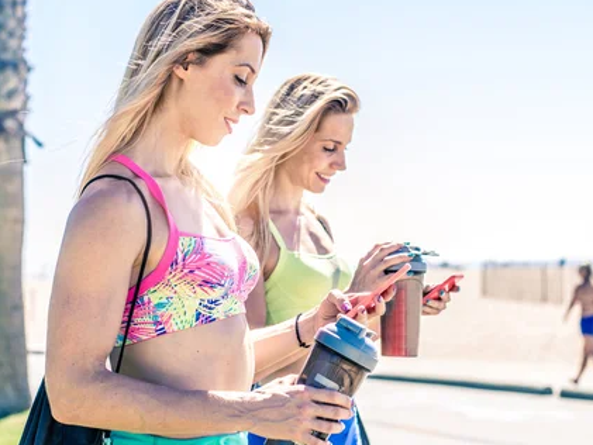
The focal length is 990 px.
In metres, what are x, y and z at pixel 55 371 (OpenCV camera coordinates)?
(-0.45, 0.28, 1.88)

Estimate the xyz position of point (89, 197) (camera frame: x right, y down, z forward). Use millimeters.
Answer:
(-405, -48, 1951)

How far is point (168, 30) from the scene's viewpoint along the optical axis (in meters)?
2.16

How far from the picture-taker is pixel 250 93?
7.25 feet

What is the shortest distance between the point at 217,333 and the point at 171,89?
1.81 ft

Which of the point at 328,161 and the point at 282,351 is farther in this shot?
the point at 328,161

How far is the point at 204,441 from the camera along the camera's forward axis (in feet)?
6.77

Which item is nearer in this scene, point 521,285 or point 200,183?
point 200,183

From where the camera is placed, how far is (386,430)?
9.96 metres

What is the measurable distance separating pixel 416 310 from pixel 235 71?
1234 millimetres

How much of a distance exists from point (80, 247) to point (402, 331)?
147cm

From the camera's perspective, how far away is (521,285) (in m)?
49.0

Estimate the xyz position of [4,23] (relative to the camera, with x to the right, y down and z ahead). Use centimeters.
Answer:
(-310, -212, 1063)

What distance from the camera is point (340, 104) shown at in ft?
12.3

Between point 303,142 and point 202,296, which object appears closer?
point 202,296

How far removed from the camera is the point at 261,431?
188 cm

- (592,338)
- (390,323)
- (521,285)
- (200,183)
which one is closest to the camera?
(200,183)

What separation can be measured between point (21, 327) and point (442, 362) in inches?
349

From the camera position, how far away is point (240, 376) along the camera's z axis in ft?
7.11

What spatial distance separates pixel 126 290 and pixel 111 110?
0.50 meters

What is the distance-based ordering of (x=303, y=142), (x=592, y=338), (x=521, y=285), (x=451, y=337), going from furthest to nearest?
(x=521, y=285), (x=451, y=337), (x=592, y=338), (x=303, y=142)

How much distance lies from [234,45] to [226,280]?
1.70 feet

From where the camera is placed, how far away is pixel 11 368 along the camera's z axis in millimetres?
10297
